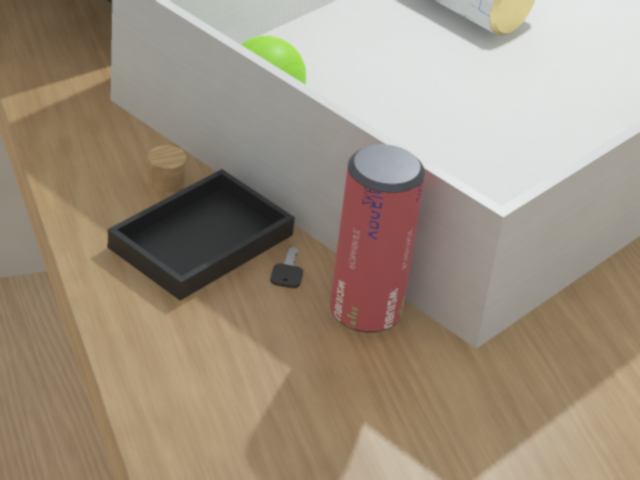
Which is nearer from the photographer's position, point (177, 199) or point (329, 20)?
point (177, 199)

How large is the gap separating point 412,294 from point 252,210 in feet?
0.50

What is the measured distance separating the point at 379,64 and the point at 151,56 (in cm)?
23.4

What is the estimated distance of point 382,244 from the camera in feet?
3.79

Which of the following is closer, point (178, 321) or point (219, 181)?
point (178, 321)

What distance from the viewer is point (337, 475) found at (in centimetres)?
109.9

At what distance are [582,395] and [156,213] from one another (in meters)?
0.35

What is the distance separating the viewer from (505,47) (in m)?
1.53

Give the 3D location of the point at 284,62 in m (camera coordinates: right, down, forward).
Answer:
(-0.029, -0.143, 1.362)

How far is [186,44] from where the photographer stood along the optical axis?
130.4cm

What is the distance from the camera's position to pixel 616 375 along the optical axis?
1200 mm

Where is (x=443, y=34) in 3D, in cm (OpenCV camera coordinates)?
(11.2, -18.7, 153.4)

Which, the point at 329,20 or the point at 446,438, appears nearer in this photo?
the point at 446,438

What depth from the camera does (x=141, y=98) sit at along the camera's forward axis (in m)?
1.38

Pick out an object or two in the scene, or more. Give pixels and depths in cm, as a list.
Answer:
- can (376, 237): 115.2 cm

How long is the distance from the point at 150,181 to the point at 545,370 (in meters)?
0.34

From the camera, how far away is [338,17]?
1540 mm

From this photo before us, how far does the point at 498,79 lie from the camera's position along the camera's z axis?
1.48 metres
